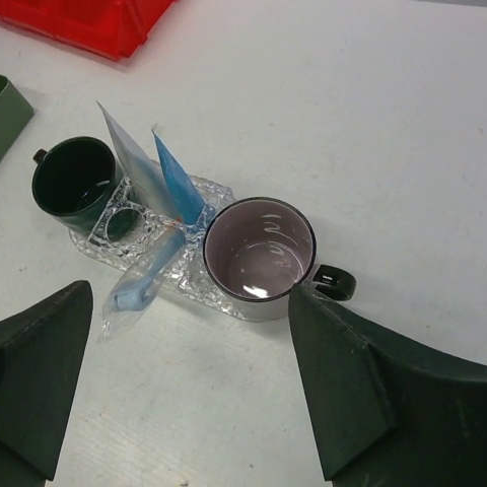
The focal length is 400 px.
<question>how far is the dark green mug @ (78, 175) away from the gripper tips
Report lengths in mm. Number only.</question>
<answer>336</answer>
